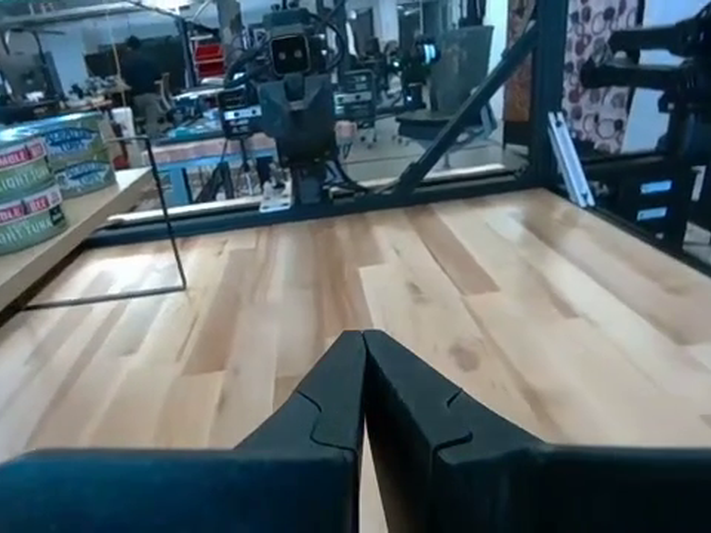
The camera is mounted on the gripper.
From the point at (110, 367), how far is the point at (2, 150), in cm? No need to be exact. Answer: 22 centimeters
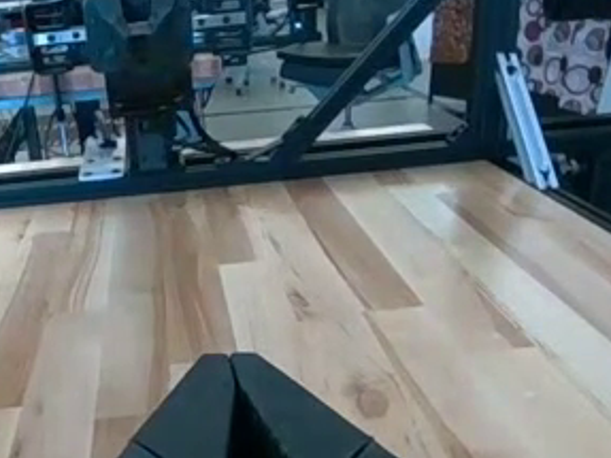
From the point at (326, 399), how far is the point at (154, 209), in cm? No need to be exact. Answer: 35 centimeters
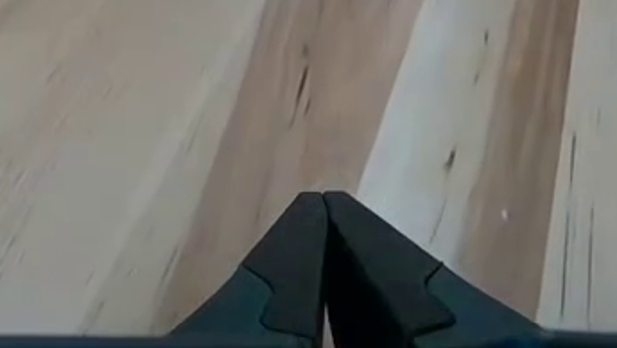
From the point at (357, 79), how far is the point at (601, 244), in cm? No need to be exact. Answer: 7 centimeters
